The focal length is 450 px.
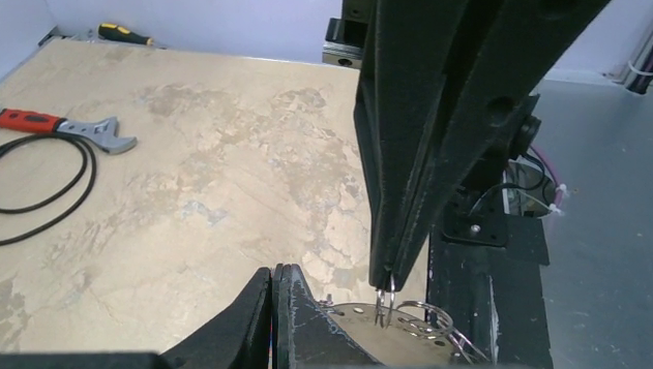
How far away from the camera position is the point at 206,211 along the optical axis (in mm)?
525

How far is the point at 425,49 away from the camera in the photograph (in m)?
0.114

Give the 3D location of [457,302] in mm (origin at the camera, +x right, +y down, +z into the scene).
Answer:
(130, 117, 444)

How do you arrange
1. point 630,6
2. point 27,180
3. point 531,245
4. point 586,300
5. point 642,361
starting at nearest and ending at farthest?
point 642,361 < point 586,300 < point 531,245 < point 27,180 < point 630,6

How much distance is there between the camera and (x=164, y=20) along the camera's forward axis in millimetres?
816

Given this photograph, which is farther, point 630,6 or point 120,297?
point 630,6

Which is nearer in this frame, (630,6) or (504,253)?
(504,253)

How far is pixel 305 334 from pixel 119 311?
0.411 m

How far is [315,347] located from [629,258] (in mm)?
518

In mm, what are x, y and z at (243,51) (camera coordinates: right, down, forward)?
(-156, -249, 830)

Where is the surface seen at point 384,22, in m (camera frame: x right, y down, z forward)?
(0.014, -0.040, 0.111)

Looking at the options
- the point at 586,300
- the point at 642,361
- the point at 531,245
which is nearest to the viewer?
the point at 642,361

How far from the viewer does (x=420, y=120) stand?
0.130 meters

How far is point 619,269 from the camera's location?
0.472m

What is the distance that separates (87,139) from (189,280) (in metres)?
0.292

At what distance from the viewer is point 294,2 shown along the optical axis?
746mm

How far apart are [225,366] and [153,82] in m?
0.730

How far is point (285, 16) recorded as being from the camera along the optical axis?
765mm

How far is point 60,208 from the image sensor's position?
1.718 feet

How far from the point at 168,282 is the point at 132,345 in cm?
7.2

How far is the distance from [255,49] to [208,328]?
79.2 centimetres

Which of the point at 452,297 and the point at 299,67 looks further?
the point at 299,67

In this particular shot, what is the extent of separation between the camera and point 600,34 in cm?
68.9
